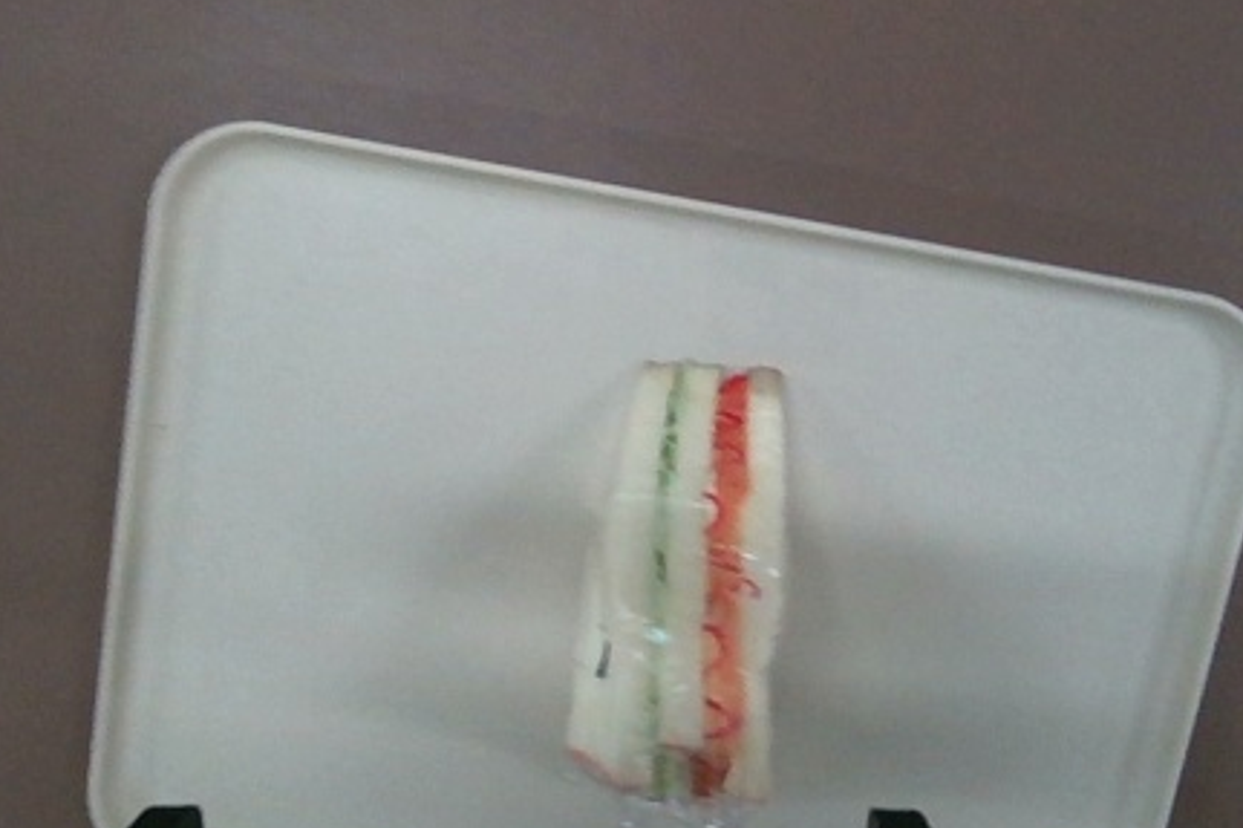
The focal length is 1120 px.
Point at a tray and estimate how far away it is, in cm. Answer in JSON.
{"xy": [333, 509], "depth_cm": 38.1}
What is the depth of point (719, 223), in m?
0.369
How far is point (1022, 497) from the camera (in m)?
0.383
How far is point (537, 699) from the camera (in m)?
0.393
